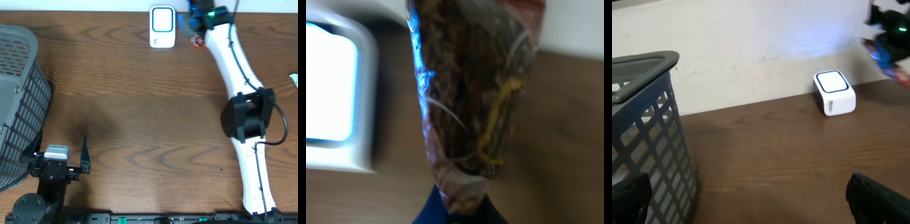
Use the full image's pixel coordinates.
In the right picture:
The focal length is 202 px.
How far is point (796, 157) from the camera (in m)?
0.452
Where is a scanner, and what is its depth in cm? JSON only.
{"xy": [834, 92], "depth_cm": 54.0}
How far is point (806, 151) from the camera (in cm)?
46.2
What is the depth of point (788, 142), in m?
0.500
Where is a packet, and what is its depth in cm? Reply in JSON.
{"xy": [888, 59], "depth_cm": 41.8}
